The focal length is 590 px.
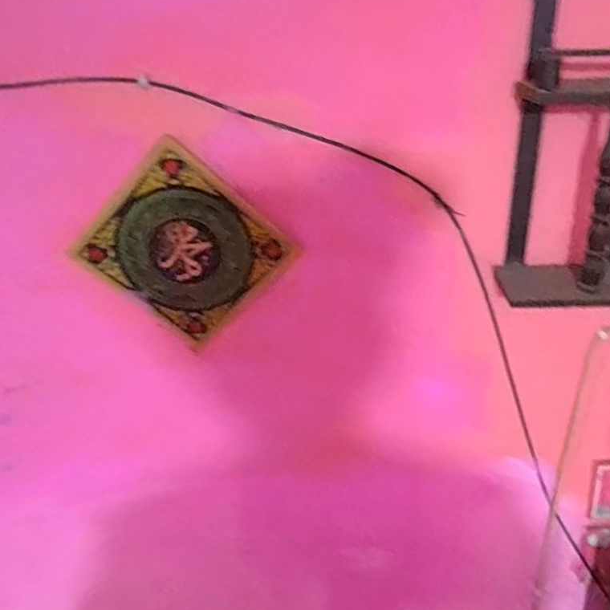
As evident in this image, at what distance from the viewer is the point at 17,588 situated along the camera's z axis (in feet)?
3.722

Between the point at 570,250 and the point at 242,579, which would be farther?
the point at 242,579

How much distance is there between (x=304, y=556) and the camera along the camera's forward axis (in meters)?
1.104

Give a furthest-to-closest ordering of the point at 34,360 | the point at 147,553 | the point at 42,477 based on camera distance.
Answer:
the point at 147,553, the point at 42,477, the point at 34,360

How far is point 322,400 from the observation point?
36.80 inches

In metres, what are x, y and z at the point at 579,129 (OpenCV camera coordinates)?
(0.319, -0.204, 0.643)

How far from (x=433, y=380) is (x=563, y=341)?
7.62 inches

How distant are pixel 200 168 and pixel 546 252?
0.429m

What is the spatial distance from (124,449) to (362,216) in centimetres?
54.2

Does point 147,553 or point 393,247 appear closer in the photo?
point 393,247

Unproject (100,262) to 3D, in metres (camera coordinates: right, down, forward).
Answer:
(-0.248, -0.056, 0.770)

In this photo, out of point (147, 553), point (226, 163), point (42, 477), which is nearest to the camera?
point (226, 163)

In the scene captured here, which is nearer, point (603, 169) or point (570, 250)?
point (603, 169)

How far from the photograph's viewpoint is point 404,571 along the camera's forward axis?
1.052m

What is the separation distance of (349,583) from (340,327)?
0.529 metres

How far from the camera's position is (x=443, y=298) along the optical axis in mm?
770

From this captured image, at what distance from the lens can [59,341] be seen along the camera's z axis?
86.6 cm

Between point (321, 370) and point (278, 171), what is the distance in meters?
0.321

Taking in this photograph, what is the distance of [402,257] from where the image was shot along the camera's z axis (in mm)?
753

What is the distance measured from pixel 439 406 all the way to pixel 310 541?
0.380 m

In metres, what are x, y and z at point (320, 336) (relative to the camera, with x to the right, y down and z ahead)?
(0.025, 0.043, 0.848)

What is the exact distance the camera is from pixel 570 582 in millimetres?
945

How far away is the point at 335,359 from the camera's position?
873 millimetres
